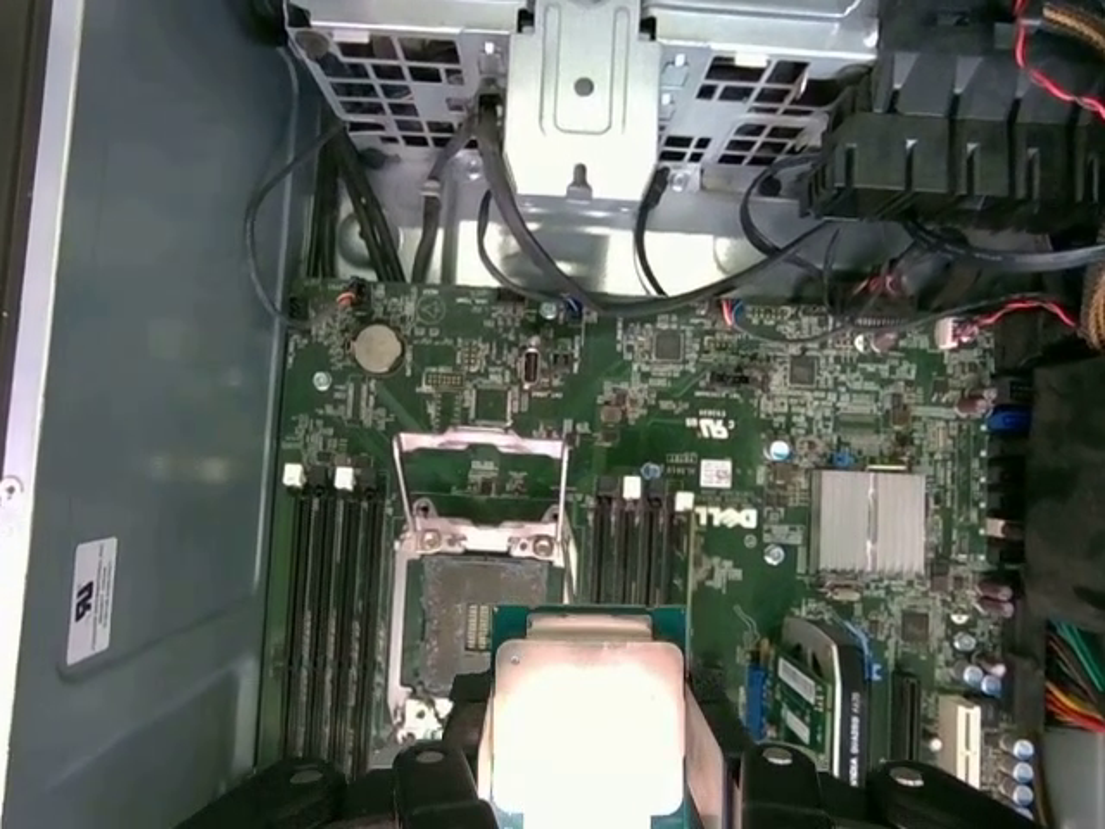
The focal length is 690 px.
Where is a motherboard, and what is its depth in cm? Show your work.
Position in the image: (746, 479)
Edges: (272, 523), (985, 558)
Size in the image = sqrt((985 - 272)**2 + (558 - 523)**2) = 714 px
True size ~ 30.1 cm
Depth = focal length * true size / size in the image = 690 * 30.1 / 714 = 29.1 cm
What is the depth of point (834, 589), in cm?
28.6
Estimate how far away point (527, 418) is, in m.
0.290
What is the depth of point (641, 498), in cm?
28.1
